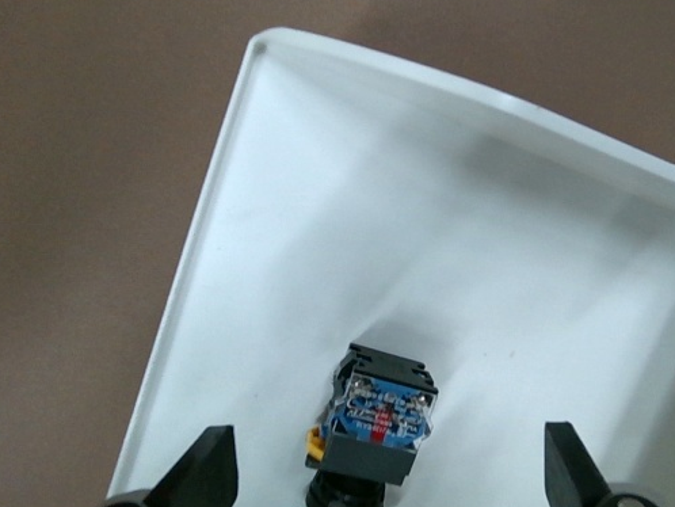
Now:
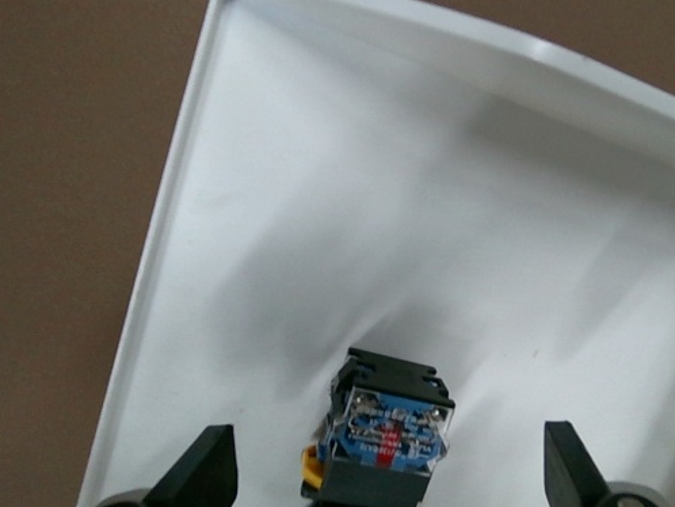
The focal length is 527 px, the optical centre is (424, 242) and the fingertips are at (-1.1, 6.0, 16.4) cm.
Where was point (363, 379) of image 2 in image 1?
[361, 367]
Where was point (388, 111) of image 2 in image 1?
[391, 145]
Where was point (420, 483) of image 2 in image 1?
[408, 458]
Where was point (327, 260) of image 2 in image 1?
[335, 268]
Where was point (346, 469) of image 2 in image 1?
[344, 443]
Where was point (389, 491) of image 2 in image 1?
[381, 464]
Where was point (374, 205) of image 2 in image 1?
[378, 223]
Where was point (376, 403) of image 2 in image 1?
[371, 387]
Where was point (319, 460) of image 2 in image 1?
[321, 437]
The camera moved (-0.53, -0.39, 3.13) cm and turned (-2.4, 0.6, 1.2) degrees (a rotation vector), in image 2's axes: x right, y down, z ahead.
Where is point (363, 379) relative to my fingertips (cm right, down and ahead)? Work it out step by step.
Same point in image 1: (361, 367)
Lens distortion: small
Corrected for the turn = (361, 367) rotated by (2.4, -0.6, -1.2) degrees = (358, 345)
Parallax in y = 345 − 379 = -34 px
Pixels from centre = 345 − 242 = 103 px
Depth = (focal length × move down − pixels from centre × move ahead) / parallax = (527 × (-0.39) − 103 × 3.13) / (-34) = (-205.53 − 322.39) / (-34) = -527.92 / (-34) = 15.5 cm
Right of the camera = (x − centre x) × depth / focal length = (363 − 424) × 15.5 / 527 = -1.8 cm
Down from the camera = (y − centre y) × depth / focal length = (379 − 242) × 15.5 / 527 = 4.0 cm
From the fingertips = (right, down, depth) − fingertips = (-1.8, 4.0, 15.5) − (-1.1, 6.0, 16.4) = (-0.7, -2.0, -0.9) cm
Between the fingers? no
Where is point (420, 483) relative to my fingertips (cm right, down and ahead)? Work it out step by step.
Same point in image 1: (408, 458)
Lens distortion: small
Corrected for the turn = (408, 458) rotated by (2.4, -0.6, -1.2) degrees = (407, 433)
Parallax in y = 433 − 483 = -50 px
Pixels from centre = 433 − 242 = 191 px
Depth = (focal length × move down − pixels from centre × move ahead) / parallax = (527 × (-0.39) − 191 × 3.13) / (-50) = (-205.53 − 597.83) / (-50) = -803.36 / (-50) = 16.1 cm
Right of the camera = (x − centre x) × depth / focal length = (420 − 424) × 16.1 / 527 = -0.1 cm
Down from the camera = (y − centre y) × depth / focal length = (483 − 242) × 16.1 / 527 = 7.4 cm
From the fingertips = (right, down, depth) − fingertips = (-0.1, 7.4, 16.1) − (-1.1, 6.0, 16.4) = (1.0, 1.4, -0.3) cm
Between the fingers? maybe
